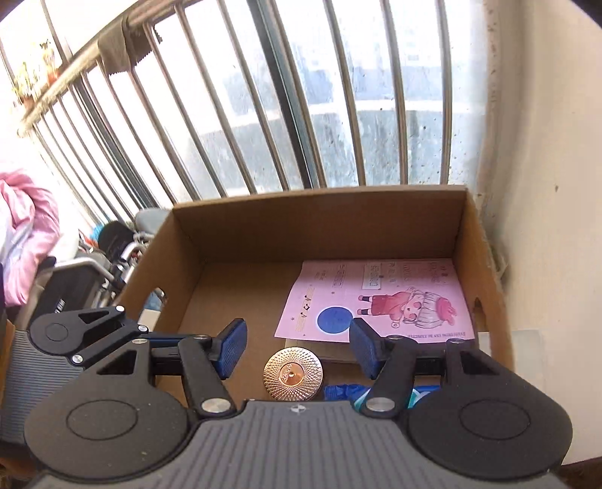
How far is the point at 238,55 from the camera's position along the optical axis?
1.970 feet

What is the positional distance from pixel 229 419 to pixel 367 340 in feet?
0.20

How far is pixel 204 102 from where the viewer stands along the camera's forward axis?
730 mm

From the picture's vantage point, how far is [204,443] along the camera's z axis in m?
0.04

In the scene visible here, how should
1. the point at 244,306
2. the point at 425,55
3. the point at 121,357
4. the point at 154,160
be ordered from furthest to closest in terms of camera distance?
the point at 154,160 → the point at 425,55 → the point at 244,306 → the point at 121,357

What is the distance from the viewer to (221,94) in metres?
0.70

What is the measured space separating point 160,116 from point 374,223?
86.4 cm

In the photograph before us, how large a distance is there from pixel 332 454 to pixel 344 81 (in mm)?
768

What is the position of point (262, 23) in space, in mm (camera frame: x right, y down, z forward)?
(-88, -601, 519)

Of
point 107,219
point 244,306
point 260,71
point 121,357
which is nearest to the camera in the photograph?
point 121,357

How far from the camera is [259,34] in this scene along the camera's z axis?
1.789 ft

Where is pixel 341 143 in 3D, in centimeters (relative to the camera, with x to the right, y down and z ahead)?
(13.8, -34.1, 77.9)

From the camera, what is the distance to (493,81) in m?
0.44

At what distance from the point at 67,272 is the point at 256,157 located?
2.220ft

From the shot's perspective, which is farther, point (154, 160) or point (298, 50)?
point (154, 160)

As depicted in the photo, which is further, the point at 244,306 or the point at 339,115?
the point at 339,115

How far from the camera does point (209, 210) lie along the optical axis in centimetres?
32.1

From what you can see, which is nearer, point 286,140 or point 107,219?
point 286,140

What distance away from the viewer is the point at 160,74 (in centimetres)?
65.0

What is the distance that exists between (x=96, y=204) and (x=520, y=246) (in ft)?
5.96

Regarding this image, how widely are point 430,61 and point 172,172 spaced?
95.8 cm

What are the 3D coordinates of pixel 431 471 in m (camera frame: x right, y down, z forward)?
(0.025, 0.040, 0.034)

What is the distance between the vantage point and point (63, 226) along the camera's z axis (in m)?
0.40
